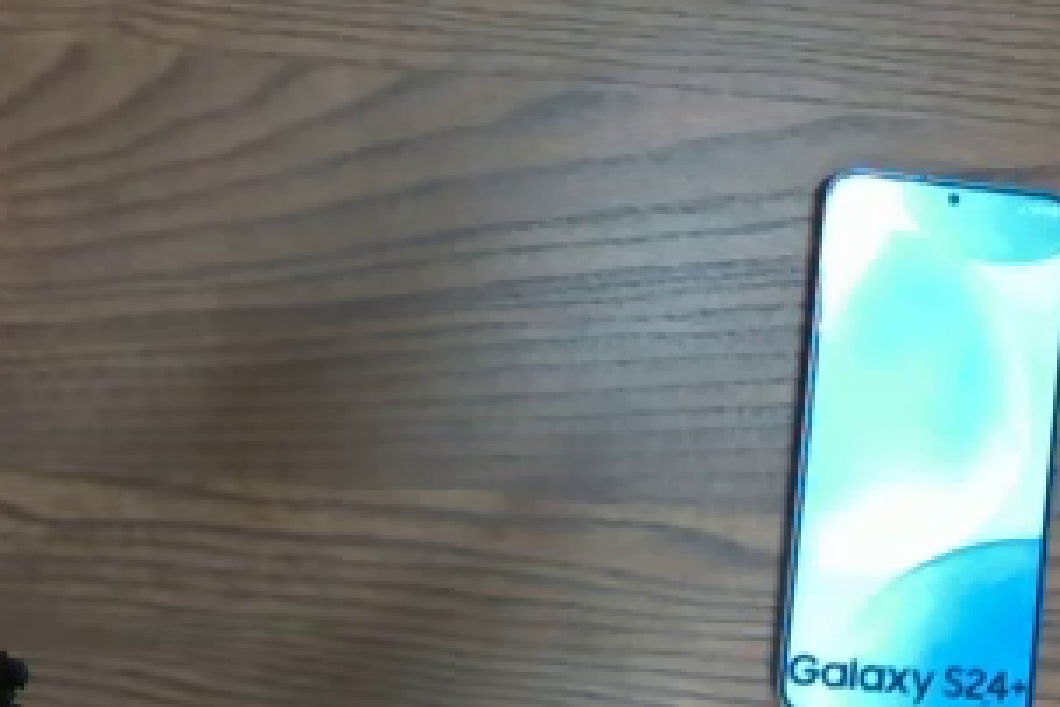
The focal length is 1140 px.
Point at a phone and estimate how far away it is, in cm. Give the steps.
Location: (942, 257)
Edge pixels: (801, 440), (1052, 463)
Size in the image = sqrt((1052 - 801)^2 + (463 - 440)^2) = 252 px
Actual size ≈ 7.4 cm
Depth = focal length * actual size / size in the image = 1140 * 7.4 / 252 = 33.5 cm
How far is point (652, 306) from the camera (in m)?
0.330
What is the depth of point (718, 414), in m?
0.331
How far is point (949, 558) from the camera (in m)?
0.326
